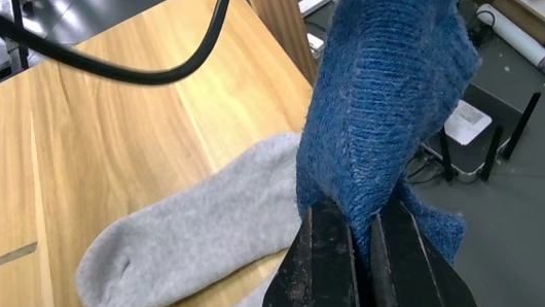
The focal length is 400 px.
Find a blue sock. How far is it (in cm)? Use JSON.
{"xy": [400, 61], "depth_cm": 8.3}
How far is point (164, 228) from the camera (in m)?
0.280
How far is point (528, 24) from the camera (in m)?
1.331
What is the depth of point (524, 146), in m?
0.997
